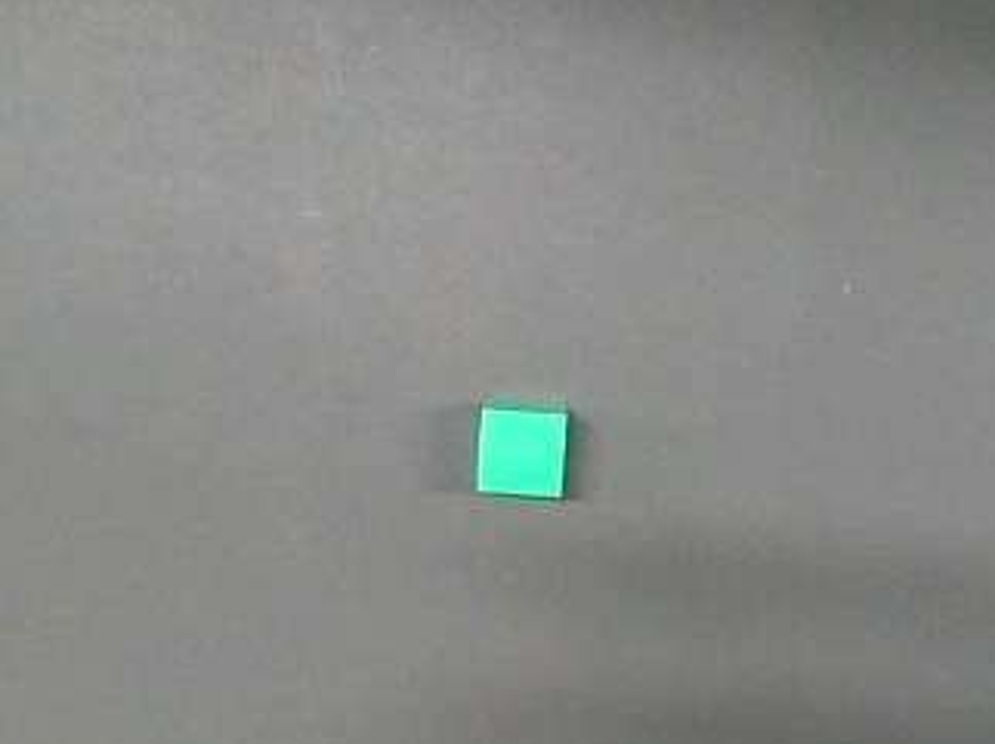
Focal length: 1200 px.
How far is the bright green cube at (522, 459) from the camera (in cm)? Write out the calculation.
Physical span ~ 3.7 cm
Endpoints: (520, 494), (526, 404)
Span in pixels = sqrt((526 - 520)**2 + (494 - 404)**2) = 90 px
Distance = focal length * physical span / span in pixels = 1200 * 3.7 / 90 = 49.3 cm
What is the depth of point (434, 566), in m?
0.538
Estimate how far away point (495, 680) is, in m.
0.548
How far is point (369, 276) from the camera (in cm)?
51.6
